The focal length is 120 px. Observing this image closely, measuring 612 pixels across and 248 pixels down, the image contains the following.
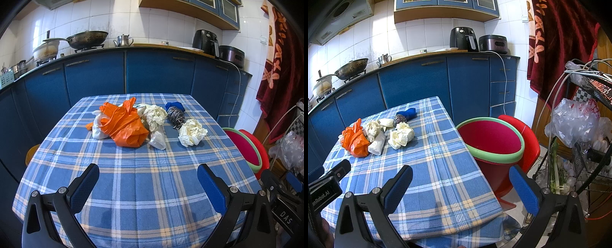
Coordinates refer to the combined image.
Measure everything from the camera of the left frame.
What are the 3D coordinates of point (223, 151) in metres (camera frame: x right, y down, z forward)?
(0.180, 0.051, 0.244)

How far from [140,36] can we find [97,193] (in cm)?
123.6

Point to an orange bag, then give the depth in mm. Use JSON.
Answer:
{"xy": [123, 125], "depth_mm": 225}

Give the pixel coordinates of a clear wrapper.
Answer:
(158, 138)

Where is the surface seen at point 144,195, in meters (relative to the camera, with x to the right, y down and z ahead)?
(-0.007, 0.102, 0.164)

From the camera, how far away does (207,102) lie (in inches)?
34.83

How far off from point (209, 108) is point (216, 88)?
18.7cm

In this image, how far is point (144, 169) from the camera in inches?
8.08

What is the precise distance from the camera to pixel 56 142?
0.24 meters

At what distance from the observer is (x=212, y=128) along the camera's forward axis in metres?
0.32

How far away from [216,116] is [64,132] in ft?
3.83

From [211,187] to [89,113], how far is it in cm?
40.8

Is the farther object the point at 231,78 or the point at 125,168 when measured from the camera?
the point at 231,78

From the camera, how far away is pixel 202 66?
687 millimetres

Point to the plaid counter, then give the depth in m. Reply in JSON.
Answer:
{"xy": [144, 206], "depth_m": 0.150}

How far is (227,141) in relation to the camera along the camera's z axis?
27.5 centimetres

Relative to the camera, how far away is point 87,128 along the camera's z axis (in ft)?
0.95

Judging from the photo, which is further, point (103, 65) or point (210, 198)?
point (103, 65)

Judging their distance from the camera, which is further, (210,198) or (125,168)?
(125,168)

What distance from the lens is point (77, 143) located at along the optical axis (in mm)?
248
